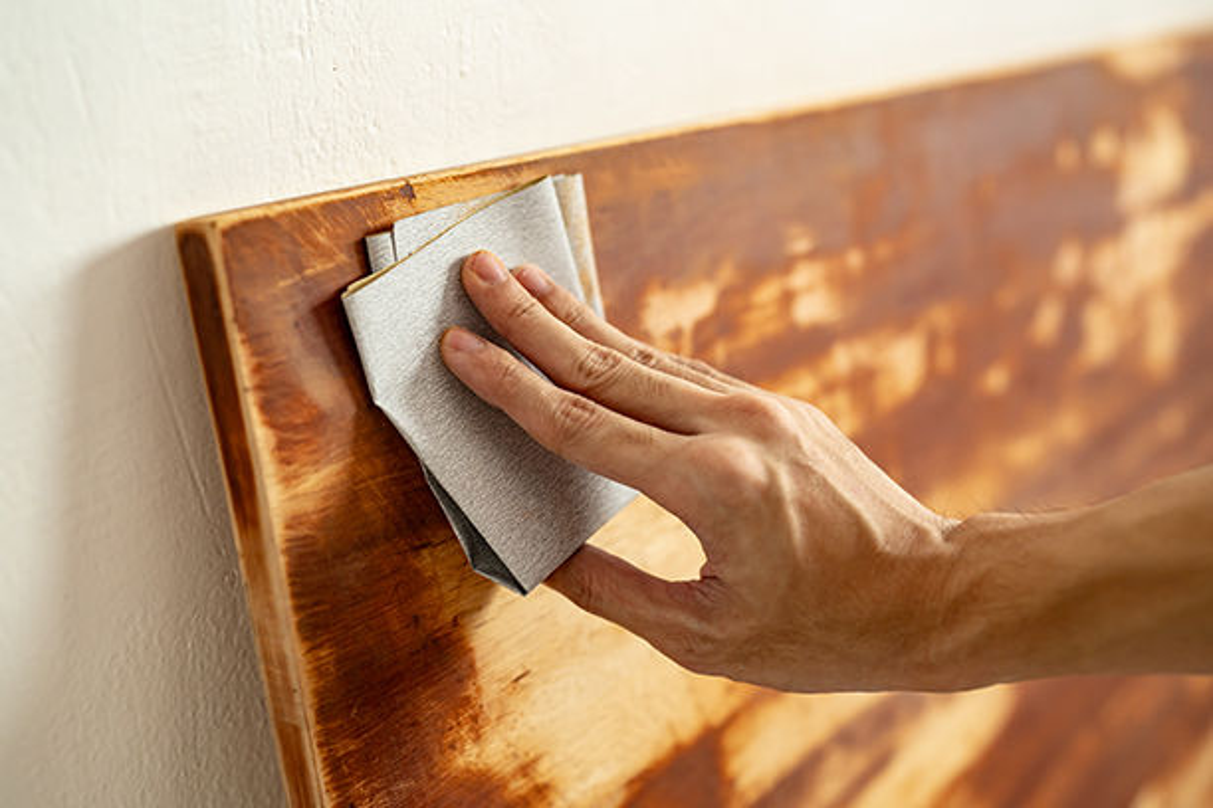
- What width must the gripper clear to close on the folded sandpaper at pixel (442, 412)?
- Around 7.8 centimeters.
